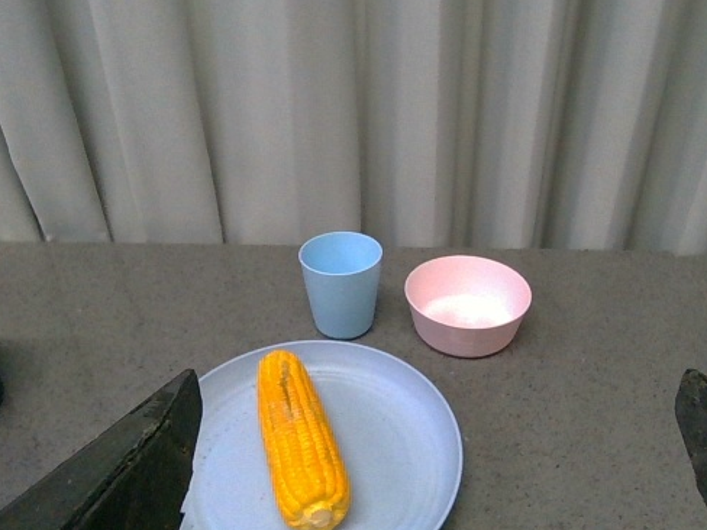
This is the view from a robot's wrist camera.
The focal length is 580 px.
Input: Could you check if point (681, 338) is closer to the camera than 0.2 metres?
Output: no
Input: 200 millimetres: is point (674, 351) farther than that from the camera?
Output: yes
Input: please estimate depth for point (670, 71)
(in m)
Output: 0.616 metres
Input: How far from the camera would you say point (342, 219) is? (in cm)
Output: 70.7 centimetres
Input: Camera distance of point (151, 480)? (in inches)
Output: 3.3 inches
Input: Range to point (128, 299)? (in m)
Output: 0.636 metres
